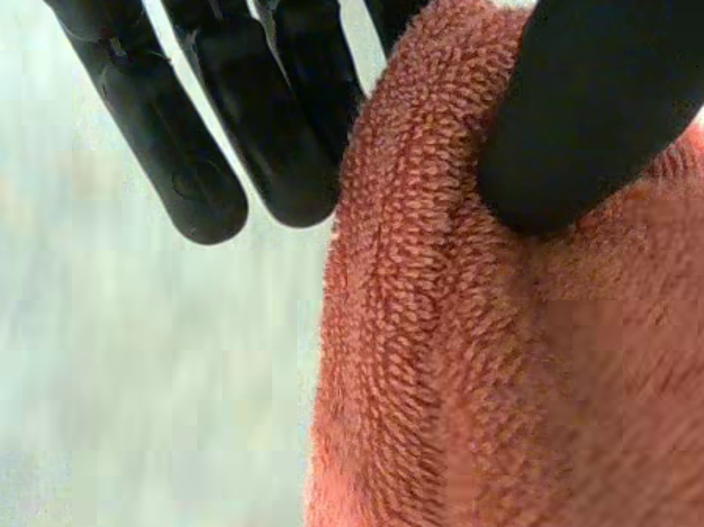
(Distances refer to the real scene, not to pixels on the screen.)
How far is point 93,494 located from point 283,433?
0.16 meters

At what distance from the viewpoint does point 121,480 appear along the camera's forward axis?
53.2cm

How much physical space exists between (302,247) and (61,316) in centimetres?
20.9

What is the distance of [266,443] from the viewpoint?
21.92 inches

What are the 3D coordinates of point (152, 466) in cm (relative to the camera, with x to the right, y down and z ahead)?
(-16.9, 17.3, 53.7)

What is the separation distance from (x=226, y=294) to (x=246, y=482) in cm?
16.6

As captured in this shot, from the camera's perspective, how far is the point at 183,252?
21.21 inches

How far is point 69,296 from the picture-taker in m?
0.52

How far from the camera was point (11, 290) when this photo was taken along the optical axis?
511 millimetres

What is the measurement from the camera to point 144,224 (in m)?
0.53

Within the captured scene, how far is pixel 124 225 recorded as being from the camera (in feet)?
1.73

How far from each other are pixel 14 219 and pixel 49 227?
27 millimetres

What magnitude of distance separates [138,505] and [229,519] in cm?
7.7

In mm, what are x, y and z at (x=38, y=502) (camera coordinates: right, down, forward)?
(-256, 195, 518)

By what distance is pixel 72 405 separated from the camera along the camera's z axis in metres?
0.52

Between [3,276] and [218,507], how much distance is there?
10.46 inches

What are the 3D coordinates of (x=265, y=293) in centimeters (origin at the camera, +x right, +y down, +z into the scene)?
(-7.7, 2.6, 55.4)

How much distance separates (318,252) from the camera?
22.14 inches
